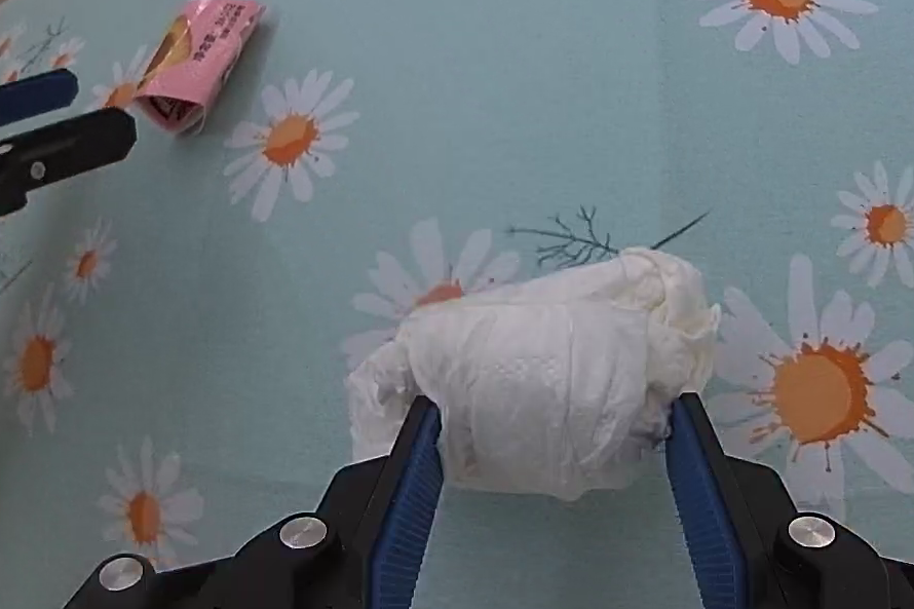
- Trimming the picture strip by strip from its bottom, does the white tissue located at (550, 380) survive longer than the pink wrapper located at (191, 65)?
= no
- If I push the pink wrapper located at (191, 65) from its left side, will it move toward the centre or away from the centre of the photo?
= toward the centre
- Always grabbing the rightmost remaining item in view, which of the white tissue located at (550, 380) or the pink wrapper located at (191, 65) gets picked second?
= the pink wrapper
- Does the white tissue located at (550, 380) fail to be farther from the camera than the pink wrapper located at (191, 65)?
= yes
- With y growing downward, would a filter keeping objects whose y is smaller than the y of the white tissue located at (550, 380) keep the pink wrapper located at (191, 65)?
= yes
